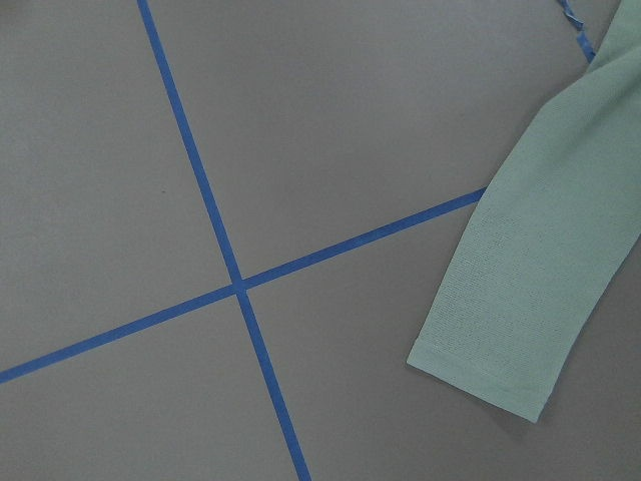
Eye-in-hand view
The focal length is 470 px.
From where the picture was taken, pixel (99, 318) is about 43.0 cm away.
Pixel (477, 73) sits 45.8 cm from the camera.
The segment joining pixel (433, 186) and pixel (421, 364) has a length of 16.3 cm.
